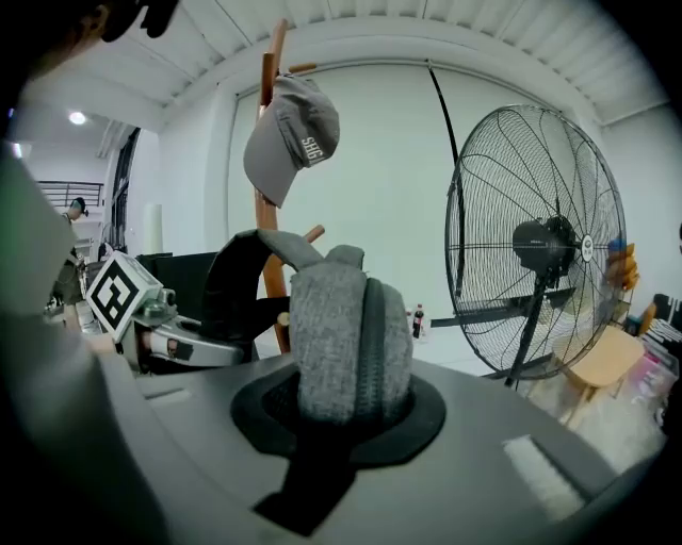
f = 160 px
Estimate the camera's range to point (410, 169). 90.1 cm
How far back from the lens is point (286, 145)? 19.1 cm
What's the camera depth reading for point (422, 349)? 93.1 cm
Please identify which of point (452, 315) and point (437, 150) is nearest the camera. point (437, 150)
Any idea how far point (413, 275) is from point (286, 145)? 100.8 cm
Please estimate how far point (410, 169) lies from point (422, 349). 117.9 cm
how far away is point (413, 275) from the camera in this shot 100.8 cm
